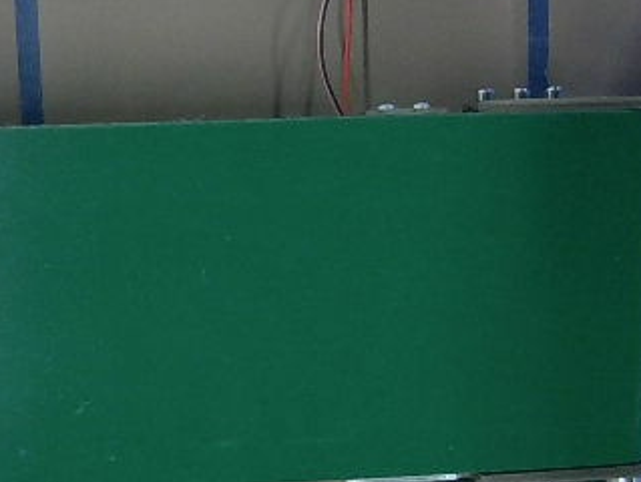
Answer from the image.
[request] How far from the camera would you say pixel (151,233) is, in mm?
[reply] 370 mm.
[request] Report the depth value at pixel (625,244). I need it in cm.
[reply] I'd say 39.3 cm.
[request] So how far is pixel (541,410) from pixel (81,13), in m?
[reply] Best guess: 0.269 m.
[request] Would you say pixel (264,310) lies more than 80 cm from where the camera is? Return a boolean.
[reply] False
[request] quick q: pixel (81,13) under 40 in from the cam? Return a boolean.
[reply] True
